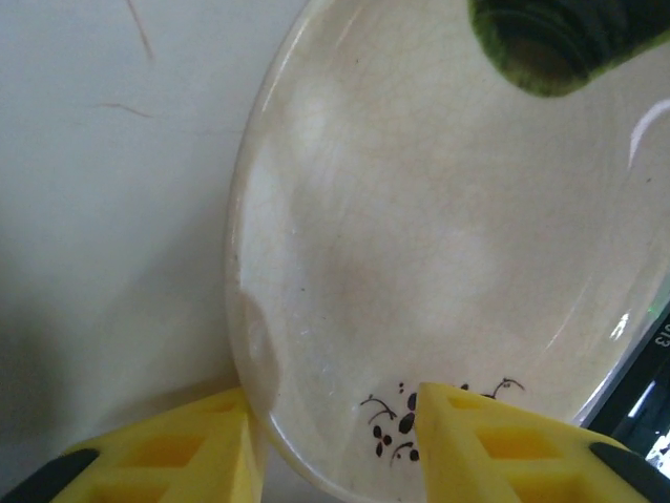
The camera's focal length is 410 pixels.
Could you estimate how far the dark green blotch at (550, 46) is from the camera? No need to be exact. Answer in a sentence.
The camera is 0.09 m from the dark green blotch at (550, 46).
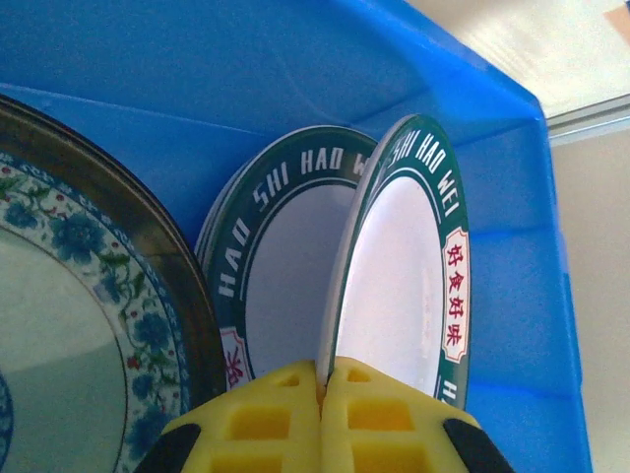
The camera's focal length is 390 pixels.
Could you estimate how far the blue bin wall at (197, 89) is from the camera? No need to be exact. Answer in a sentence.
The camera is 0.14 m from the blue bin wall at (197, 89).
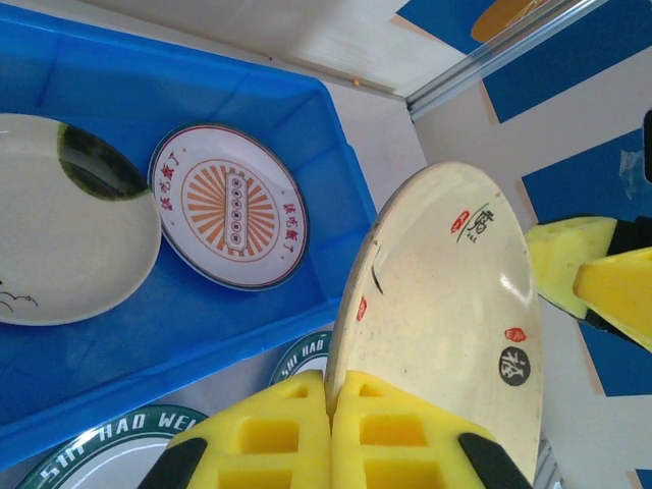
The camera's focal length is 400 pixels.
Could you estimate how far the white plate at (61, 235) is from the camera? No need to be exact. Answer in a sentence.
The camera is 0.28 m from the white plate at (61, 235).
